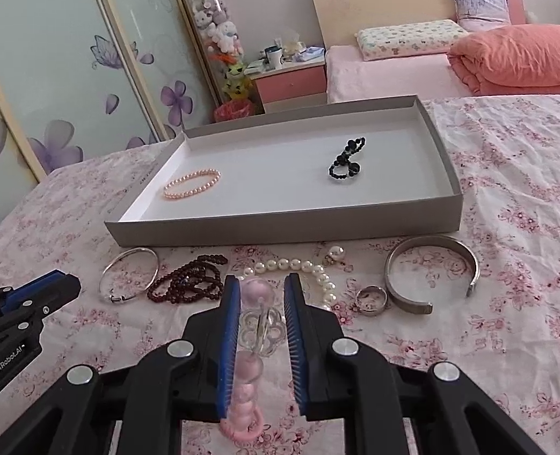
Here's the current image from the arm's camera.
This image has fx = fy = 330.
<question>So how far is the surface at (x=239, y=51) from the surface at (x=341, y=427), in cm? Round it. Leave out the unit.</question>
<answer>224</answer>
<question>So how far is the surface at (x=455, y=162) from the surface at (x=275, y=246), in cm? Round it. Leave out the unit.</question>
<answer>20</answer>
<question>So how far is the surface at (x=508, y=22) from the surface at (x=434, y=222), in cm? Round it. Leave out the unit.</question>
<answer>222</answer>
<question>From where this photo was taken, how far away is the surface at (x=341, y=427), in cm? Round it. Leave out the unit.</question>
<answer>15</answer>
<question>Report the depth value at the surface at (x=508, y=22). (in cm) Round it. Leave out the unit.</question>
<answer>143</answer>
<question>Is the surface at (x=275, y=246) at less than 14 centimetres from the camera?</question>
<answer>no</answer>
